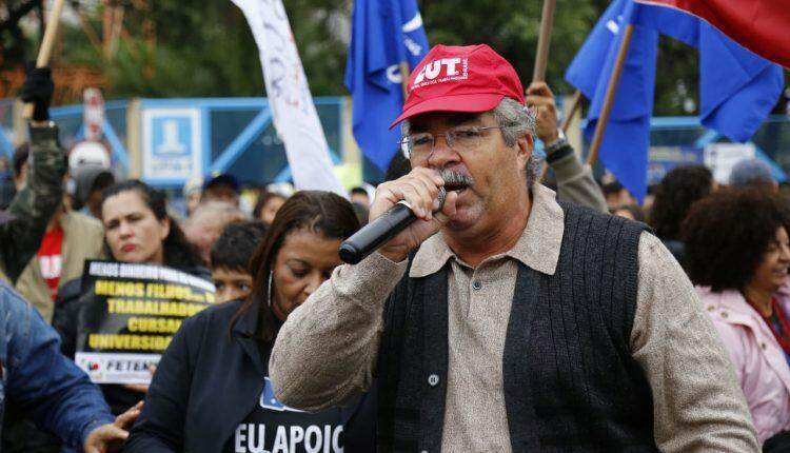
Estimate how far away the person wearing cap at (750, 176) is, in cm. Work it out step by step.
Endpoints: (729, 178), (777, 182)
Actual size ≈ 34.9 cm
Size in pixels = √((777 - 729)² + (182 - 178)²) = 48 px
Focal length ≈ 1070 px
Depth = focal length · actual size / size in pixels = 1070 · 34.9 / 48 = 778.0 cm
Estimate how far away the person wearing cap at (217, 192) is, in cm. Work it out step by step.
Endpoints: (201, 192), (240, 192)
Actual size ≈ 32.6 cm
Size in pixels = 240 - 201 = 39 px
Depth = focal length · actual size / size in pixels = 1070 · 32.6 / 39 = 894.4 cm
